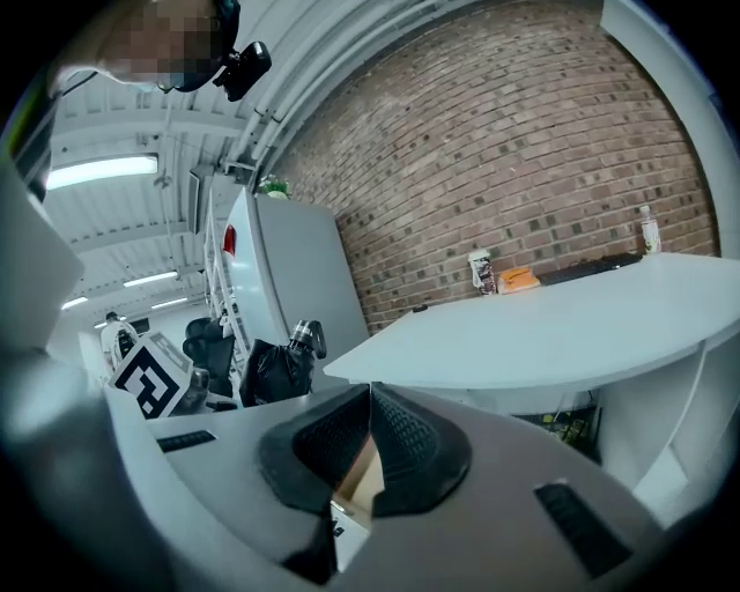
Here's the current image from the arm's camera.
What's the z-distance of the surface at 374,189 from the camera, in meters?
0.889

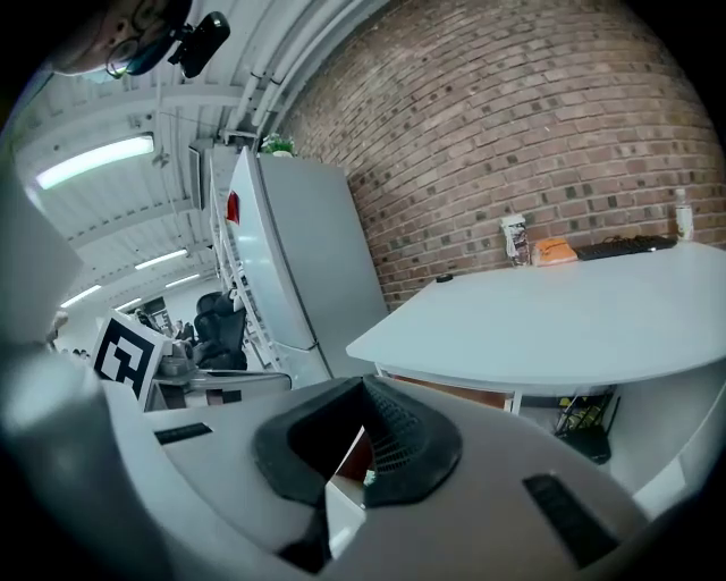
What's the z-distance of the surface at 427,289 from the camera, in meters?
0.652

